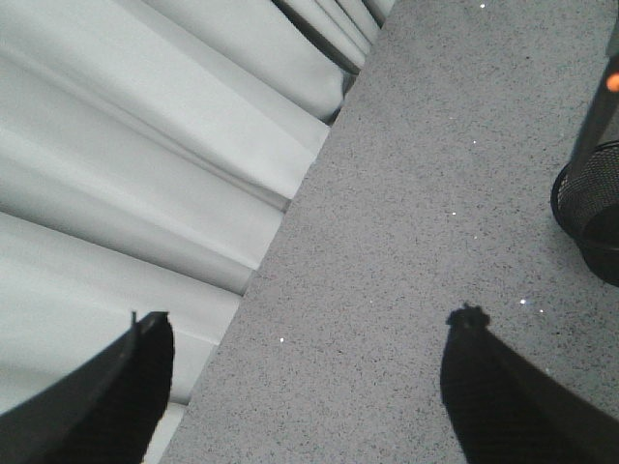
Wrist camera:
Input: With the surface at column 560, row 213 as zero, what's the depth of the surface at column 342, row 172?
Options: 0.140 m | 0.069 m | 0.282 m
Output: 0.282 m
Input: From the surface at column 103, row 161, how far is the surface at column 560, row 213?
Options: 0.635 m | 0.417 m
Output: 0.417 m
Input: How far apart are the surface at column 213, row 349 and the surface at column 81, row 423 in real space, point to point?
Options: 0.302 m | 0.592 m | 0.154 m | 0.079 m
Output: 0.592 m
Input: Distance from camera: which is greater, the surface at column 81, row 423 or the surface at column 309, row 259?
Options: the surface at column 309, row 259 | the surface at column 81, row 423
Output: the surface at column 309, row 259
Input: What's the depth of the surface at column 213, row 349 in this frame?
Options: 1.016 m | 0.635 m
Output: 0.635 m
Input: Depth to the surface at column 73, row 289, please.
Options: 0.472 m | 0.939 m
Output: 0.472 m
